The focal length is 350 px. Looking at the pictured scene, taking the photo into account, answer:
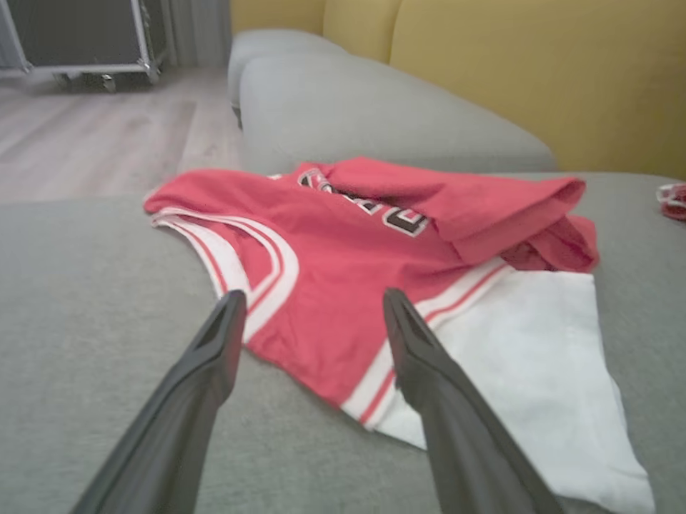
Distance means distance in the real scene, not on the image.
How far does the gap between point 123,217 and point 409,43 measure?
1.376m

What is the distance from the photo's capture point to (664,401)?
0.618ft

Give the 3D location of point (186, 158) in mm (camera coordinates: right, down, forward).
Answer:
(-622, -396, 1360)

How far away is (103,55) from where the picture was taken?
1.954 m

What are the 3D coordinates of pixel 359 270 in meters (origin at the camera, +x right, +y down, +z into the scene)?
(0.010, 0.009, 0.230)

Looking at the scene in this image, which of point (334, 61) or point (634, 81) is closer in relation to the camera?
point (634, 81)

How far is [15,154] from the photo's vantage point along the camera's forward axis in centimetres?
127.0

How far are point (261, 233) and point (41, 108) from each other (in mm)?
2303

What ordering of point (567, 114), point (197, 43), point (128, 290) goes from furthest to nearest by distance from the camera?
point (197, 43) > point (567, 114) > point (128, 290)

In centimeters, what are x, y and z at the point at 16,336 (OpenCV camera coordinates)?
(-18.5, 4.5, 17.7)

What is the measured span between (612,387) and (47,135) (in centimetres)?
202.5

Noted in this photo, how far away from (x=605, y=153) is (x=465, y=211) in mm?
644

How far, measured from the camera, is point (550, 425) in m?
0.167

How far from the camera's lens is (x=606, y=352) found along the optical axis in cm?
21.1

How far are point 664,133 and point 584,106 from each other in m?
0.140

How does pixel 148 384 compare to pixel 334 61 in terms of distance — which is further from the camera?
pixel 334 61

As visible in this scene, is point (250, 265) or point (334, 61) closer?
point (250, 265)

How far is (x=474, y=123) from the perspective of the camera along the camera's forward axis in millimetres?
722

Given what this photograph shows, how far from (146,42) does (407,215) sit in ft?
8.166

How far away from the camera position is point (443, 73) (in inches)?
44.95

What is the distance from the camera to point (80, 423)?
0.143 m

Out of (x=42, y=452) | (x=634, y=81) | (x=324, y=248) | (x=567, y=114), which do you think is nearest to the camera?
(x=42, y=452)

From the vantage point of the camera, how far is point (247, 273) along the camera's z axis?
232 millimetres
